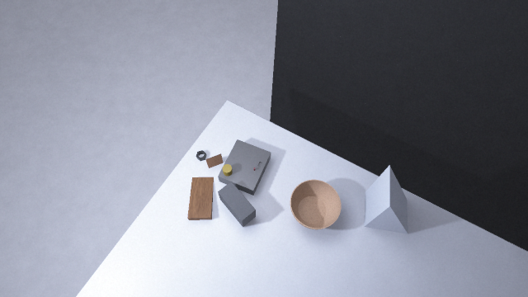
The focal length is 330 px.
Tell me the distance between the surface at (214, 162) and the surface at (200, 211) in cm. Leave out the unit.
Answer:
14
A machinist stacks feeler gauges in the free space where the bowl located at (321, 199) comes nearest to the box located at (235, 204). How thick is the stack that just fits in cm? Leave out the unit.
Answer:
9
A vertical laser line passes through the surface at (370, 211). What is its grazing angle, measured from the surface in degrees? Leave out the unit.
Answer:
0
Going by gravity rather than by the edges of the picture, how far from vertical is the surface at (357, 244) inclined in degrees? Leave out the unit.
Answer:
90
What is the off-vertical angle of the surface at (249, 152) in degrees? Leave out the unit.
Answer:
90
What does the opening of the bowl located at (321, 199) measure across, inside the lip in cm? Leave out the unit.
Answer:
12
